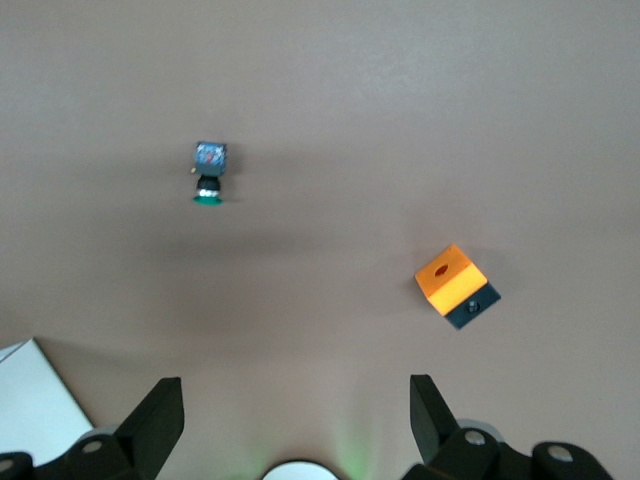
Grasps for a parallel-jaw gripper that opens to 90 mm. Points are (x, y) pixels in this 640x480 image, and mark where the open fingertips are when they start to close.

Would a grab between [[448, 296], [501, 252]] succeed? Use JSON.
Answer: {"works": false, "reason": "finger_hits_object"}

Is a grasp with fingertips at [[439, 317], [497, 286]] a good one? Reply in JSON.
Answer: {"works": true}

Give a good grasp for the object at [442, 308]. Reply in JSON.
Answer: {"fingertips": [[430, 309], [484, 266]]}

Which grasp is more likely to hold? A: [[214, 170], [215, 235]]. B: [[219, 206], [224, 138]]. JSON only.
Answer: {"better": "B", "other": "finger_hits_object"}

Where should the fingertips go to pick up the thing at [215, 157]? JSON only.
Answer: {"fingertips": [[192, 169], [234, 175]]}

